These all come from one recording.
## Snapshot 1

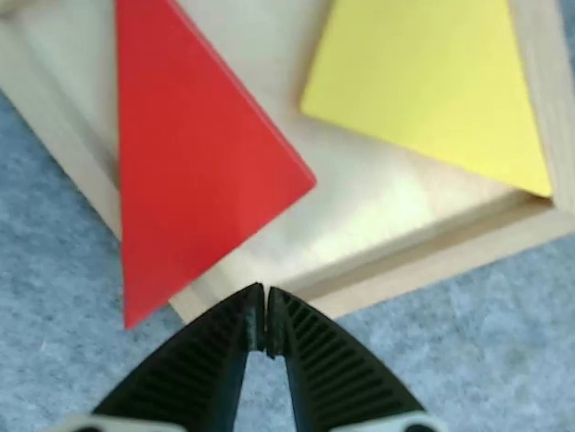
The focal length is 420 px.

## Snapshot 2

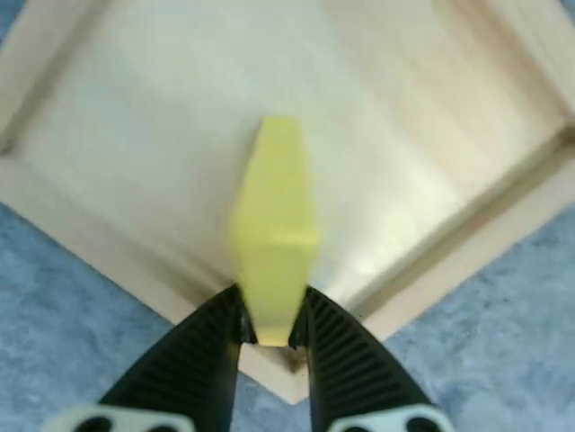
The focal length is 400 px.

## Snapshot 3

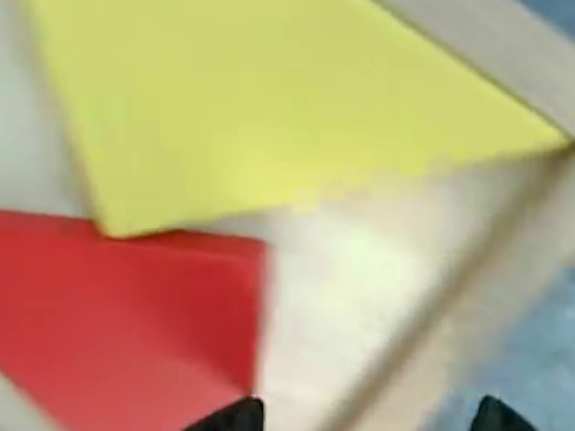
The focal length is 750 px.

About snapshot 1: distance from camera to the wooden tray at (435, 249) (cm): 12
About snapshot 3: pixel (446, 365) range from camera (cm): 12
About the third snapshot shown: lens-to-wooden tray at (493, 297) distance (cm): 12
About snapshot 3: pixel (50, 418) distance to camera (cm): 14
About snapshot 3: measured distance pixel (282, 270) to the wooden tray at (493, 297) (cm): 3
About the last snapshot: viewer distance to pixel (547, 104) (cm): 11
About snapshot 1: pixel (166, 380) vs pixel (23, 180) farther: pixel (23, 180)
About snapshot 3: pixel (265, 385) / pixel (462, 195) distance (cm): 5
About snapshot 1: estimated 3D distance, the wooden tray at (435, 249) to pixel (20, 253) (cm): 13
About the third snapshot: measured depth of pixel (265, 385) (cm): 13
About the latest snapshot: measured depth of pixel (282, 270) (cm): 12
